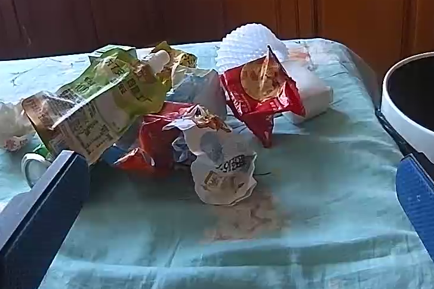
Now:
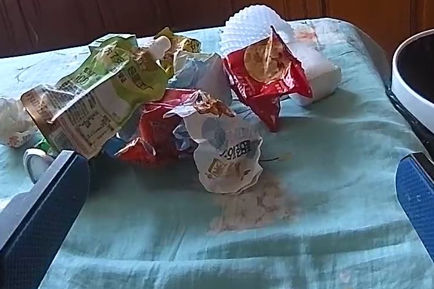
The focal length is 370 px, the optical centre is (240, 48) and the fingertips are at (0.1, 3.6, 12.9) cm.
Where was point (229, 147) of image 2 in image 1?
[225, 160]
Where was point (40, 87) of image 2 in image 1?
[41, 94]
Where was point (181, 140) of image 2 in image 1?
[180, 151]
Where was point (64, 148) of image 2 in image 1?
[63, 150]
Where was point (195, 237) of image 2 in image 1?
[190, 245]
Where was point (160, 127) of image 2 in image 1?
[158, 138]
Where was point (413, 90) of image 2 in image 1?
[402, 112]
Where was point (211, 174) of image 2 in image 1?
[207, 186]
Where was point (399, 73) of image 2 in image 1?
[389, 95]
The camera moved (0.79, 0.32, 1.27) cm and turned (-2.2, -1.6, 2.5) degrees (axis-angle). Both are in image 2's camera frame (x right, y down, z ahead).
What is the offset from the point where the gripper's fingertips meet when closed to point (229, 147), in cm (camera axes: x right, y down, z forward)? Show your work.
Same point in image 1: (225, 160)
Lens distortion: small
Corrected for the turn = (225, 160) rotated by (2.2, 1.6, -2.5) degrees = (240, 145)
Parallax in x = 240 − 229 = 11 px
Pixels from centre = 240 − 240 = 0 px
Depth = (focal length × move right − pixels from centre × move ahead) / parallax = (370 × 0.79 − 0 × 1.27) / 11 = (292.3 − 0) / 11 = 292.3 / 11 = 26.6 cm
Right of the camera ≈ -0.9 cm
Down from the camera ≈ 7.3 cm
Offset = (right, down, depth) − fingertips = (-0.9, 7.3, 26.6) − (0.1, 3.6, 12.9) = (-1.0, 3.7, 13.7) cm
Between the fingers? no
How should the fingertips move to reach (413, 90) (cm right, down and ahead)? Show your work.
Same point in image 1: (402, 112)
Lens distortion: too large to triangulate
Estimated depth ≈ 29.4 cm
Right of the camera ≈ 14.9 cm
Down from the camera ≈ 3.7 cm
Offset = (right, down, depth) − fingertips = (14.9, 3.7, 29.4) − (0.1, 3.6, 12.9) = (14.8, 0.1, 16.5) cm
Between the fingers? no
